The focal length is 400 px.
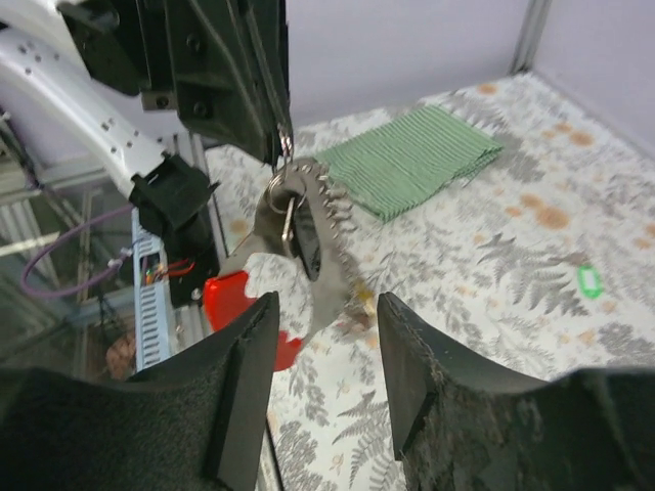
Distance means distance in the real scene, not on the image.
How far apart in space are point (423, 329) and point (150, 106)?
0.181 metres

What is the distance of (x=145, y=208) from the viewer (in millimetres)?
468

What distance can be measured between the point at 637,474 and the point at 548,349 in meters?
0.502

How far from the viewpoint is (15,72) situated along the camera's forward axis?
16.11 inches

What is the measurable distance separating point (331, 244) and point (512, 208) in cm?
51.7

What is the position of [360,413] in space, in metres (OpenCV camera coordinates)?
(0.032, 0.177, 0.431)

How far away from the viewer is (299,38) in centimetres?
71.5

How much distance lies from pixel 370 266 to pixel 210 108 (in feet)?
1.258

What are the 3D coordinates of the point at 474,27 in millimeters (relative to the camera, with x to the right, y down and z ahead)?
(293, -456, 811)

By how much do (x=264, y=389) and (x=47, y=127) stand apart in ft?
2.548

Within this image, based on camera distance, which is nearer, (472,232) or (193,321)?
(193,321)

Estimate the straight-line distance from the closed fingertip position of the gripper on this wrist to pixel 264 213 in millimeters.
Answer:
49

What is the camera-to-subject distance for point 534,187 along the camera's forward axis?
63.5 cm

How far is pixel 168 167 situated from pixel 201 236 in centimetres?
11.3

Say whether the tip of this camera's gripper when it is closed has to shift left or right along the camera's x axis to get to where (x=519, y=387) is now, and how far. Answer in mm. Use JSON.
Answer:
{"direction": "right", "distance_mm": 30}

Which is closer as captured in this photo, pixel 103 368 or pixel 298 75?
pixel 103 368

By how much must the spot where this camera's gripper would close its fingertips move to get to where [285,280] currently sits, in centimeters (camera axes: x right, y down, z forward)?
(-6.2, 2.3, 39.7)

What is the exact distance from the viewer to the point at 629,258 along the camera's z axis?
54.1 cm

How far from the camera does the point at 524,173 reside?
657 mm

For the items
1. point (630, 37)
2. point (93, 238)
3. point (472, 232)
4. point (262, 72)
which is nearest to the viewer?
point (262, 72)

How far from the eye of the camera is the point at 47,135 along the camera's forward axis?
2.273ft

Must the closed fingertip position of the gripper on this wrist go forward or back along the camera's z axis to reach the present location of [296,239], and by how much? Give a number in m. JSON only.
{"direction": "forward", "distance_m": 0.025}

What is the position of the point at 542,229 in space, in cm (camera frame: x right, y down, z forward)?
(30.9, -3.0, 58.0)

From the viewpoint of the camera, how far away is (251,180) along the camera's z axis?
0.680 meters

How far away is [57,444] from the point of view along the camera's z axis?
37 mm

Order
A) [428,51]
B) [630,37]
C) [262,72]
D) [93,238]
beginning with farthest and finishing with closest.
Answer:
1. [428,51]
2. [630,37]
3. [93,238]
4. [262,72]
